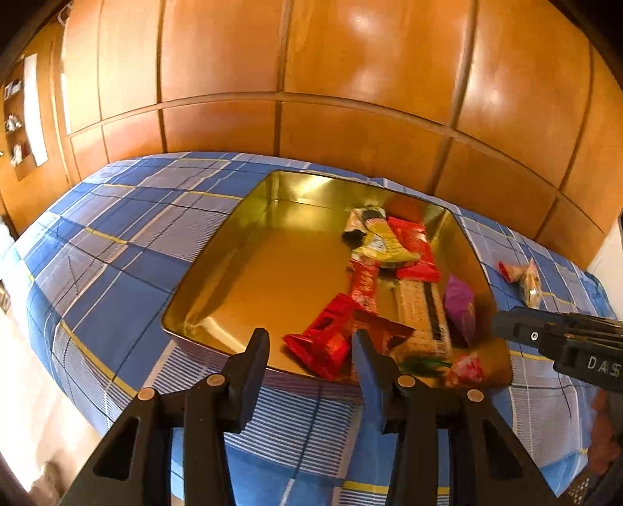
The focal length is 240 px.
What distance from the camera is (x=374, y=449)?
0.453ft

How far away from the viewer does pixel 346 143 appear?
0.479 m

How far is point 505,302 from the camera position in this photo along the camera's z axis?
0.263 meters

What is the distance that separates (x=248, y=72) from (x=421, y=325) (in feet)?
1.959

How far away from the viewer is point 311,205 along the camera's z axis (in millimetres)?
359

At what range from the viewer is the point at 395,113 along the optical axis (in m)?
0.403

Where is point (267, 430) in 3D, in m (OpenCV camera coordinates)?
(-0.031, 0.116, 0.144)

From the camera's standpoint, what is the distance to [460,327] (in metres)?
0.192

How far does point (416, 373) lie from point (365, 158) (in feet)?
1.525

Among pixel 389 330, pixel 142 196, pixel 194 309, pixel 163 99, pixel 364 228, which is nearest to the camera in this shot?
pixel 389 330

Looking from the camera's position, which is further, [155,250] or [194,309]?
[155,250]

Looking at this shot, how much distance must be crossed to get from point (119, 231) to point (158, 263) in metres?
0.141

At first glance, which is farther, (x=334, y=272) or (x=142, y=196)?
(x=142, y=196)

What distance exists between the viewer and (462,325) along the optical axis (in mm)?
187

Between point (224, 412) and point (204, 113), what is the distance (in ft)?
2.201

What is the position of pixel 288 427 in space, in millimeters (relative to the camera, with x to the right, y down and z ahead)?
(-15, 114, 147)

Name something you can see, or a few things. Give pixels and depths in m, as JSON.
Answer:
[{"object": "purple packet", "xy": [459, 304], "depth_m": 0.197}, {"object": "long biscuit pack", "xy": [422, 311], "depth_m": 0.210}, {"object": "yellow packet", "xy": [383, 241], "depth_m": 0.258}, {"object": "big red packet", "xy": [414, 249], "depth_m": 0.282}, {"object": "blue checked sheet", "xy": [117, 253], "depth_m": 0.259}]

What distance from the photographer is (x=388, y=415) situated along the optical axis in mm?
64
